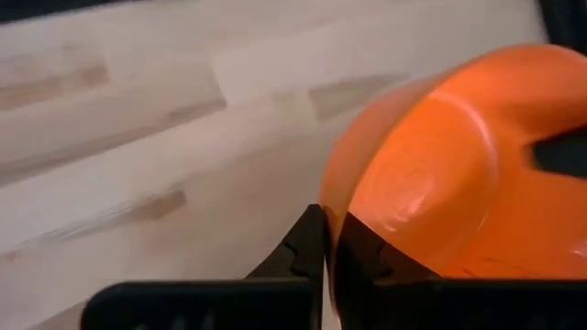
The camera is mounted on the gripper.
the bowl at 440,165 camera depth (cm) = 13.9
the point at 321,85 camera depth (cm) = 27.0
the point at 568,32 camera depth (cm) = 39.0
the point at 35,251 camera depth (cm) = 19.0
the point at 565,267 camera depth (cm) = 13.0
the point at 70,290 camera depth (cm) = 19.6
